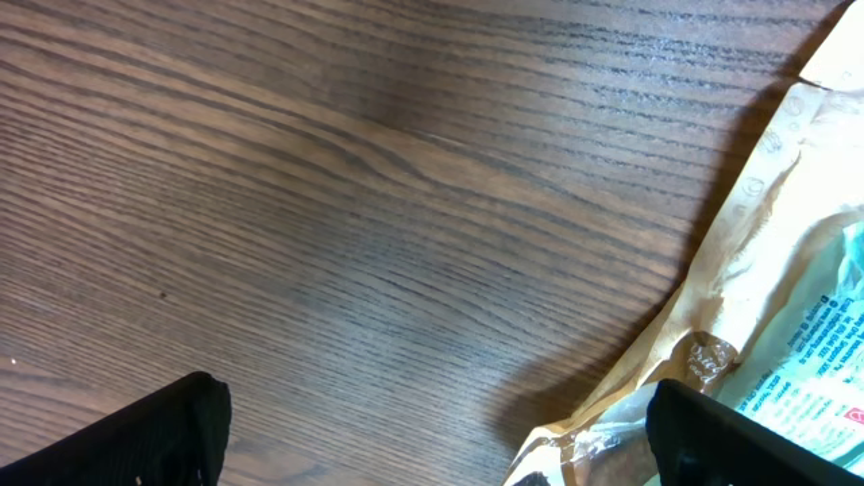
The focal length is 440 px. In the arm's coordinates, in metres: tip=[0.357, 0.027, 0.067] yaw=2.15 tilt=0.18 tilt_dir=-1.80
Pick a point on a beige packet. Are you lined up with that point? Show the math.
Beige packet: pixel (793, 203)
Spot straight below the gripper: (456, 272)
Offset right in the picture ≈ 0.099 m
Offset up in the picture ≈ 0.034 m
Picture right, in the arm's axes = (cos(yaw), sin(yaw)) = (cos(2.15), sin(2.15)) = (-0.547, 0.837)
Picture up, in the arm's axes = (-sin(yaw), cos(yaw)) = (-0.837, -0.547)
Move = offset right * picture right + offset up * picture up = 0.099 * (-0.547, 0.837) + 0.034 * (-0.837, -0.547) = (-0.083, 0.064) m
Target = tip + move = (0.357, 0.027) + (-0.083, 0.064) = (0.274, 0.091) m
Distance to move = sqrt((-0.083)^2 + 0.064^2) = 0.105 m
Lined up (within 0.02 m)? 0.105 >= 0.02, so no
